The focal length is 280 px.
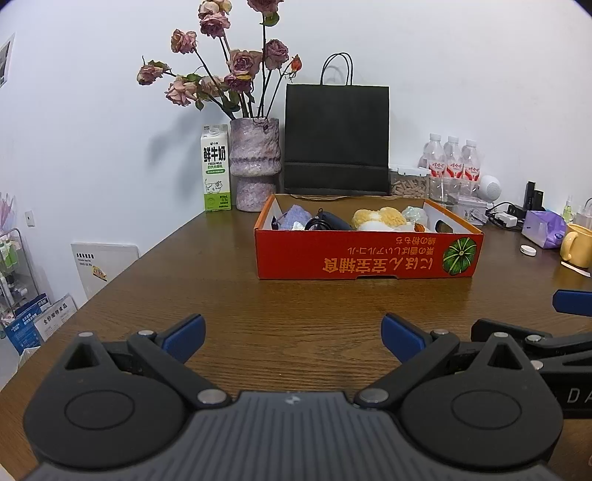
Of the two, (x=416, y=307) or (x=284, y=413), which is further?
(x=416, y=307)

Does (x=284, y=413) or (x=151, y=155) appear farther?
(x=151, y=155)

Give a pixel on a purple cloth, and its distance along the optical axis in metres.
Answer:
[294, 217], 0.466 metres

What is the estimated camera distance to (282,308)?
31.3 centimetres

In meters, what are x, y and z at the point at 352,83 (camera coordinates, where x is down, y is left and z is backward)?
(-0.458, -0.166, -0.662)

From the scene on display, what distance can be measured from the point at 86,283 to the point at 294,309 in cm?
121.9

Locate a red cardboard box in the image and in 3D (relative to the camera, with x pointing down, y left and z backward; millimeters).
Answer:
(366, 259), at (15, -96, -354)

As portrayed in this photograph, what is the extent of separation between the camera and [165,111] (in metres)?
0.740

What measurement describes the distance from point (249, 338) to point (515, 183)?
3.117ft

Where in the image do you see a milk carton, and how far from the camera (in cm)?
[217,168], 69.5 cm

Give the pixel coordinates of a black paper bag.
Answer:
[337,141]

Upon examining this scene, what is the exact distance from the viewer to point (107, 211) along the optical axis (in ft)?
2.925

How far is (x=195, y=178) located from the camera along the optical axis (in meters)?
0.813

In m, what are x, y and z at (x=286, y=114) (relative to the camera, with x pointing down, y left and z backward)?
(-0.324, 0.017, -0.617)

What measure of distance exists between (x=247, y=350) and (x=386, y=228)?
291mm

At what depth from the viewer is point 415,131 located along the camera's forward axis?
68.9 centimetres

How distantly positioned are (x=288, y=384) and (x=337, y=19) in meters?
0.865

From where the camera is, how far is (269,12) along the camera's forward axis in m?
0.400

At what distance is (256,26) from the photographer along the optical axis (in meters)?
0.613

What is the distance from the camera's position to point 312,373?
0.721 feet

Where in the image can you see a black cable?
(317, 221)

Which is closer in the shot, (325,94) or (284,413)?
(284,413)
